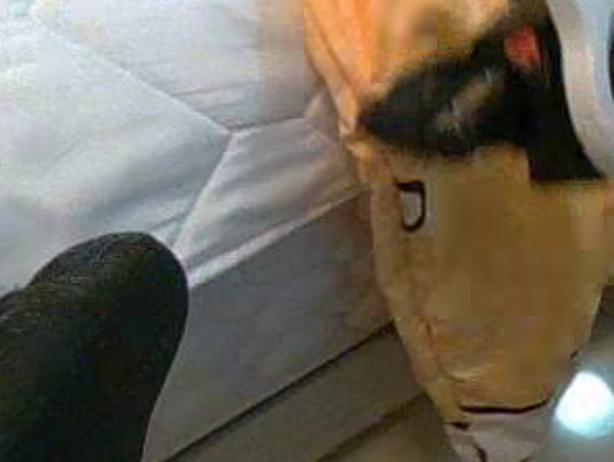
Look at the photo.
Operator: checking depth order, the spot at pixel (523,3) or the spot at pixel (213,148) nearer the camera?
Robot: spot at pixel (523,3)
Operator: Is it more than 30 cm from the camera to the spot at pixel (200,71)? True or false?
Robot: True.
Operator: is the spot at pixel (427,344) closer than 24 cm to the camera
True or false?
Robot: False.
Operator: Checking: how far is the spot at pixel (569,229) from the spot at pixel (483,136)? (in cm)
Robot: 17.1
Operator: The spot at pixel (130,163) and the spot at pixel (427,344): distance? (in cm)
Robot: 21.2
